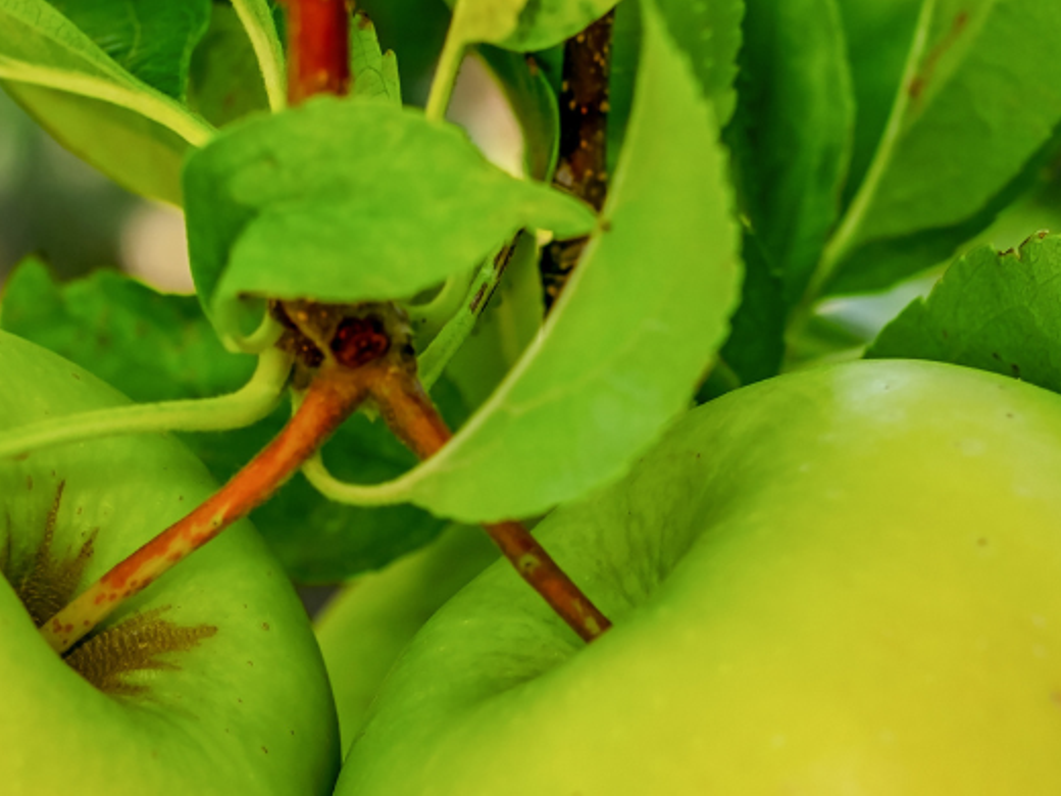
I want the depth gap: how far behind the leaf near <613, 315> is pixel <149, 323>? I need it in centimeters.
7.1cm.

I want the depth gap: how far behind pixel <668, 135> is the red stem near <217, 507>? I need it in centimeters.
2.7cm.

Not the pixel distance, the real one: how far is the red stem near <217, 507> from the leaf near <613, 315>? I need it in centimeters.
3.9cm.

